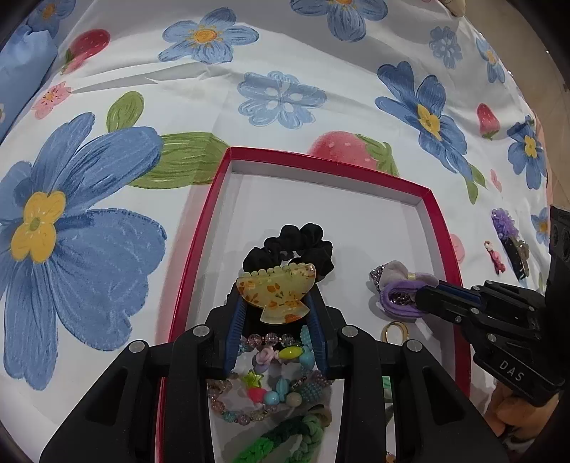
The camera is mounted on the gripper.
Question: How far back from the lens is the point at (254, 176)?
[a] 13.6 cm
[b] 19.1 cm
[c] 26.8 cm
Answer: [b] 19.1 cm

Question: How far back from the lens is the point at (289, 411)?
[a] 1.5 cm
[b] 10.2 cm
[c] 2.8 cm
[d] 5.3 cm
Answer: [b] 10.2 cm

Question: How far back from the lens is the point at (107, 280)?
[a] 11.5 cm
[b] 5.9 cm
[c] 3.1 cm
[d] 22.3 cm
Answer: [a] 11.5 cm

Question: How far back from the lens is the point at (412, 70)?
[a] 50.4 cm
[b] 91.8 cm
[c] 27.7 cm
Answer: [c] 27.7 cm

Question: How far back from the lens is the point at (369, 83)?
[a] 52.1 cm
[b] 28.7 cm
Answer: [b] 28.7 cm

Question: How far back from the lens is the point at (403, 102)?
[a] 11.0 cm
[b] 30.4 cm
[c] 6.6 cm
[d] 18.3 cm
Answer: [b] 30.4 cm

